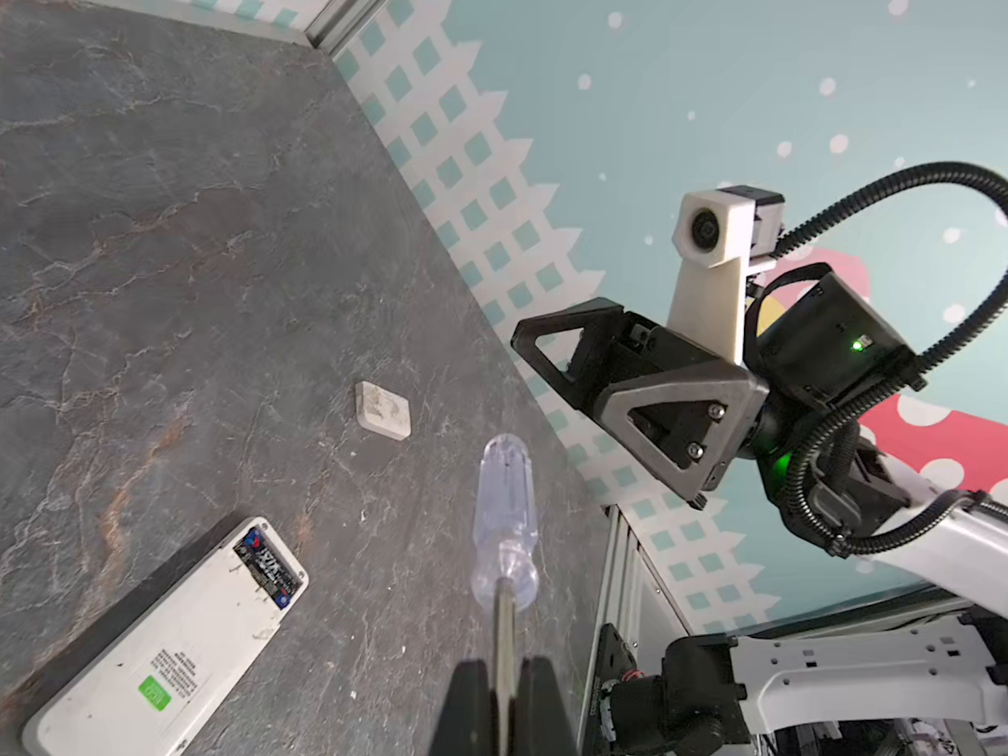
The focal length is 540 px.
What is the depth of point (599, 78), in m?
0.626
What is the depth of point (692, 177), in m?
0.637
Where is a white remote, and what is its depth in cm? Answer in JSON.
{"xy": [107, 736], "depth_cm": 22.6}
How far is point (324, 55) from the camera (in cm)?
64.5
